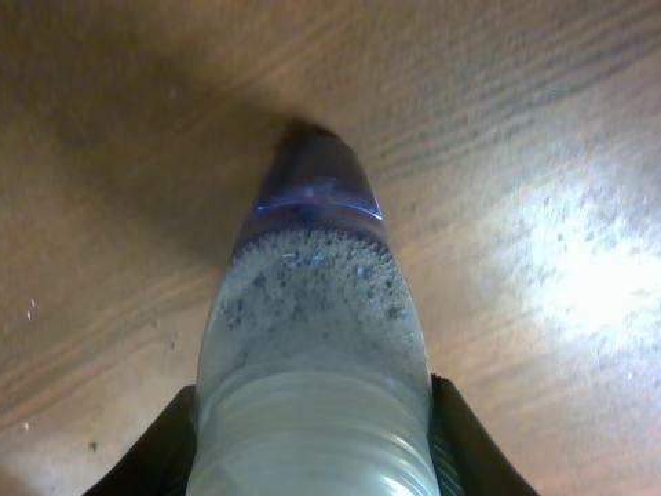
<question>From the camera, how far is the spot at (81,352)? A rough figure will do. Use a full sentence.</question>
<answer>In this image, the depth of the spot at (81,352) is roughly 8 inches.</answer>
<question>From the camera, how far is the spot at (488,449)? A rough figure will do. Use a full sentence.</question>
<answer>In this image, the depth of the spot at (488,449) is roughly 3 inches.</answer>
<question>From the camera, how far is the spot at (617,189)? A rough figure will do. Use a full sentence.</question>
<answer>In this image, the depth of the spot at (617,189) is roughly 7 inches.</answer>
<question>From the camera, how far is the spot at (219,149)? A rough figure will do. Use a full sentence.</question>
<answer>In this image, the depth of the spot at (219,149) is roughly 7 inches.</answer>
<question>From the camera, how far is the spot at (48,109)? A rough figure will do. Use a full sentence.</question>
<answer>In this image, the depth of the spot at (48,109) is roughly 6 inches.</answer>
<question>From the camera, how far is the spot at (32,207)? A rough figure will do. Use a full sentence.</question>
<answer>In this image, the depth of the spot at (32,207) is roughly 7 inches.</answer>
